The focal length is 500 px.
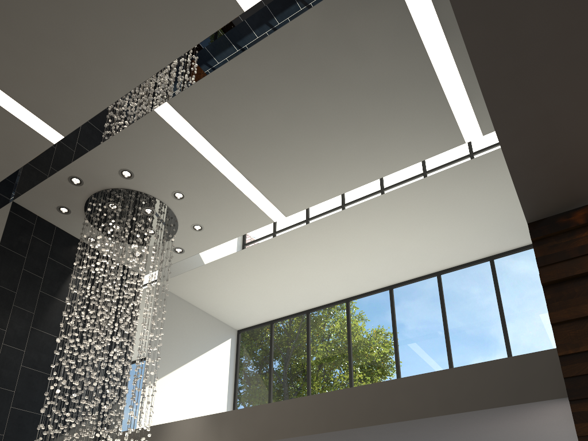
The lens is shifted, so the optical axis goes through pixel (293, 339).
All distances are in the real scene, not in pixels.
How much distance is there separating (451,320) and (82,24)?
20.5 ft

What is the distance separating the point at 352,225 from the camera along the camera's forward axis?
7.32 meters

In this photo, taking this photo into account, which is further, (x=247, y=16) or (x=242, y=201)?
(x=242, y=201)

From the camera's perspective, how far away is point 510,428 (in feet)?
18.5

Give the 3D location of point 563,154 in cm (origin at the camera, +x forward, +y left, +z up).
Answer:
(188, -102, 70)

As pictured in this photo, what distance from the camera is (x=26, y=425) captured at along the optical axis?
6.32 metres

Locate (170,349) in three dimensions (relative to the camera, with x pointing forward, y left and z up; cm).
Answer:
(880, 219, -19)

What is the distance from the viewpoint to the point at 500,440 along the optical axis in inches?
244

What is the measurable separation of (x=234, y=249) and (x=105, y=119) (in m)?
2.79

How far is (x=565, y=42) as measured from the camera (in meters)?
1.48

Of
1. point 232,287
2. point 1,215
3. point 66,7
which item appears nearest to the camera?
point 66,7

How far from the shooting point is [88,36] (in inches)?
185

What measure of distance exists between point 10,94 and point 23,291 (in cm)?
250

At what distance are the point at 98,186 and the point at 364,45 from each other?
3833 mm

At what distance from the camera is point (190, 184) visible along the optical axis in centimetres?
653

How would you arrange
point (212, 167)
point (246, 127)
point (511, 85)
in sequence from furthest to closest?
point (212, 167) > point (246, 127) > point (511, 85)

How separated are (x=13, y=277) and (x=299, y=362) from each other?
493cm

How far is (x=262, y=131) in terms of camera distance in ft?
18.8

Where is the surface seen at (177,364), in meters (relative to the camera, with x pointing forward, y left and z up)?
(8.85, 2.09, -0.45)

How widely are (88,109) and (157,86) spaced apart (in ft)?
2.90

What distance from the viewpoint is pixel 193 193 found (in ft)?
22.0

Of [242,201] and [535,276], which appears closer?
[242,201]

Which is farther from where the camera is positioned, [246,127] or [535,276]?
[535,276]
